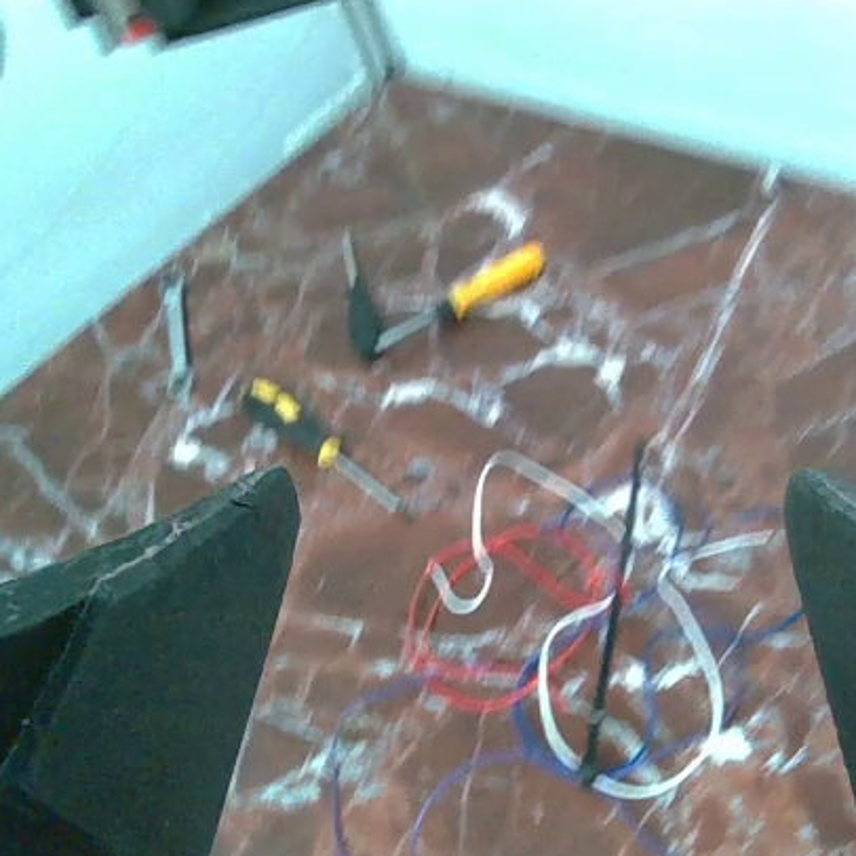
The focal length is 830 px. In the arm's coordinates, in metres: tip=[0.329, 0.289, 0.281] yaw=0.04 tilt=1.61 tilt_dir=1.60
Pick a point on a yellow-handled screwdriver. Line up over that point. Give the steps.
Yellow-handled screwdriver: pixel (513, 270)
Going straight down, the gripper lands at: (654, 847)
Gap right in the image ~ -0.064 m
Gap up in the image ~ 0.355 m
Image right, in the arm's axes = (cos(yaw), sin(yaw)) = (cos(0.04), sin(0.04)) = (0.999, 0.040)
Image up, in the arm's axes = (-sin(yaw), cos(yaw)) = (-0.040, 0.999)
Move = gap right * image right + gap up * image up = -0.064 * (0.999, 0.040) + 0.355 * (-0.040, 0.999) = (-0.078, 0.352) m
New position = tip + move = (0.329, 0.289) + (-0.078, 0.352) = (0.251, 0.641) m
Distance to move = sqrt((-0.078)**2 + 0.352**2) = 0.361 m
Lined up to begin with (within 0.02 m)? 0.361 >= 0.02, so no
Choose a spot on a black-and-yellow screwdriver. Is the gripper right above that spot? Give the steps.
Black-and-yellow screwdriver: pixel (270, 403)
Going straight down, the gripper lands at: (654, 847)
Gap right in the image ~ -0.217 m
Gap up in the image ~ 0.255 m
Image right, in the arm's axes = (cos(yaw), sin(yaw)) = (cos(0.04), sin(0.04)) = (0.999, 0.040)
Image up, in the arm's axes = (-sin(yaw), cos(yaw)) = (-0.040, 0.999)
Move = gap right * image right + gap up * image up = -0.217 * (0.999, 0.040) + 0.255 * (-0.040, 0.999) = (-0.227, 0.246) m
New position = tip + move = (0.329, 0.289) + (-0.227, 0.246) = (0.102, 0.535) m
Distance to move = sqrt((-0.227)**2 + 0.246**2) = 0.335 m
Lined up (within 0.02 m)? 0.335 >= 0.02, so no
